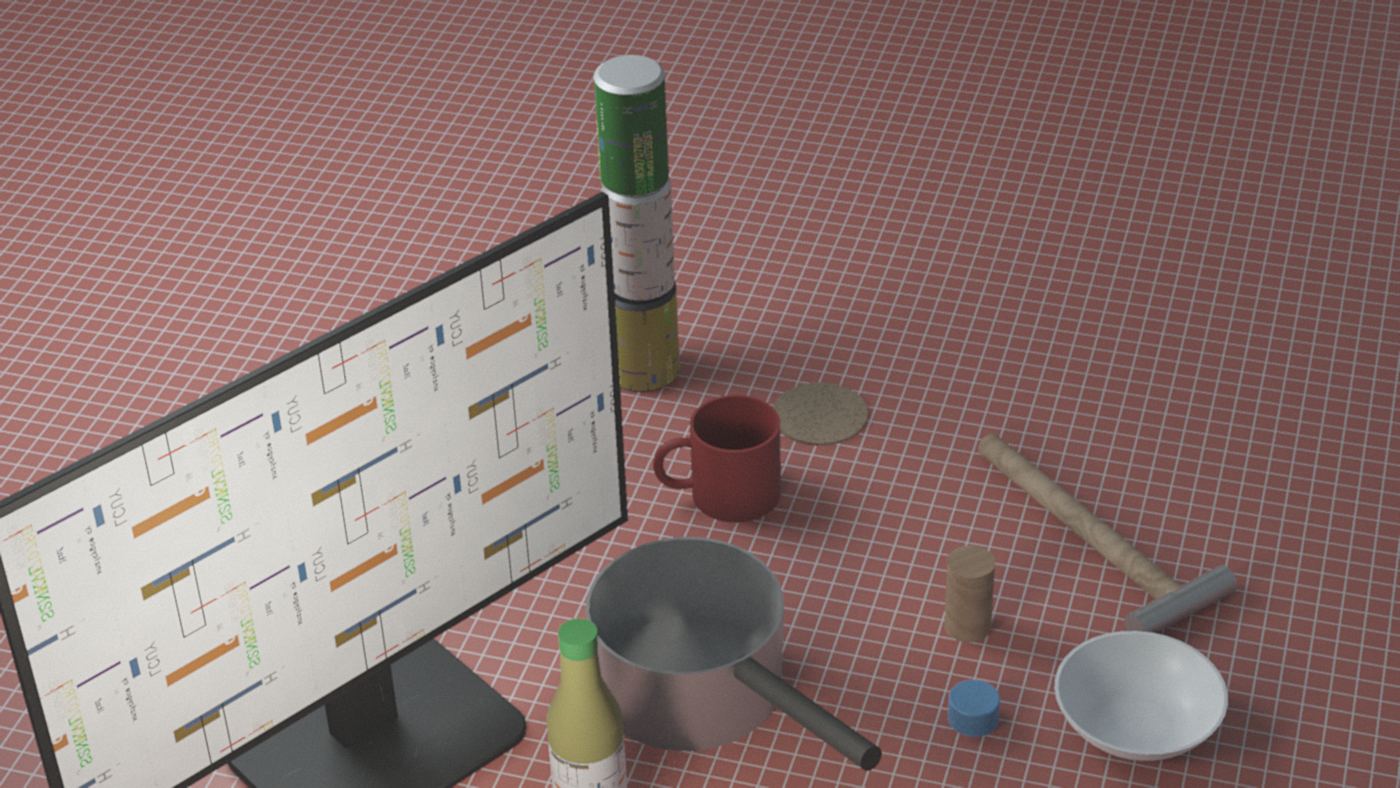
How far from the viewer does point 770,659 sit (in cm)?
211.7

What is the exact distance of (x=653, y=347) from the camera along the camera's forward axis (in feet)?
8.12

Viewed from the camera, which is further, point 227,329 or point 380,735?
point 227,329

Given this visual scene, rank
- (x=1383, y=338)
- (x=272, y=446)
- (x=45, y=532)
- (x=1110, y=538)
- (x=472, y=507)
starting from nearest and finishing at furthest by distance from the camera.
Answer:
(x=45, y=532) → (x=272, y=446) → (x=472, y=507) → (x=1110, y=538) → (x=1383, y=338)

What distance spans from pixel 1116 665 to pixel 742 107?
3.266 feet

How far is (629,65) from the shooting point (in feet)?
7.64

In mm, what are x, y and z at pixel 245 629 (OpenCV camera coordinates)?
(-357, 185, 1960)

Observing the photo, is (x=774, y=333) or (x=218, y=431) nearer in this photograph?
(x=218, y=431)

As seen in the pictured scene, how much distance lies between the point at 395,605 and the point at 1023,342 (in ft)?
2.61

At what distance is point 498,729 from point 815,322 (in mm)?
651

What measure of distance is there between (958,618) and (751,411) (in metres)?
0.30

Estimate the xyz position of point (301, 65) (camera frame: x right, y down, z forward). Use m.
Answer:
(-0.483, -0.398, 3.024)

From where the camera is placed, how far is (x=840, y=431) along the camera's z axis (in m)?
2.45

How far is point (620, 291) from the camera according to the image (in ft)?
8.02

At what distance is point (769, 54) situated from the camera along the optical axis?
3015mm

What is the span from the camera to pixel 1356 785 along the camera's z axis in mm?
2081

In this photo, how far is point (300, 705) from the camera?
2.05 meters
